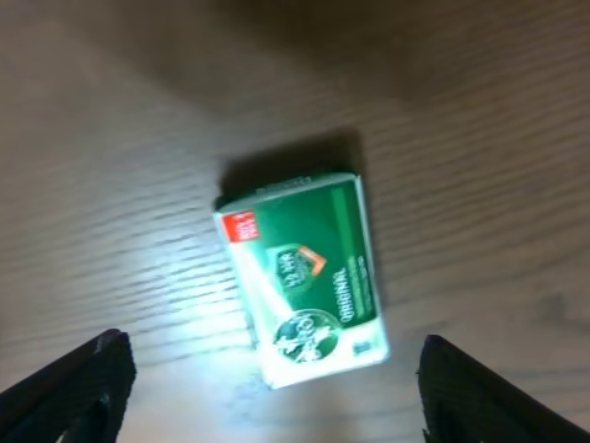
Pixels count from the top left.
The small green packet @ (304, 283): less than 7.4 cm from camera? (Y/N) N
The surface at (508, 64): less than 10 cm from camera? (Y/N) N
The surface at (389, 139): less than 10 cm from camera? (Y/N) N
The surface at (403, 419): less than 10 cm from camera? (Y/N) N
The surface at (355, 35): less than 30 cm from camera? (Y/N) Y
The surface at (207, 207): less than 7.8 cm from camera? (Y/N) N
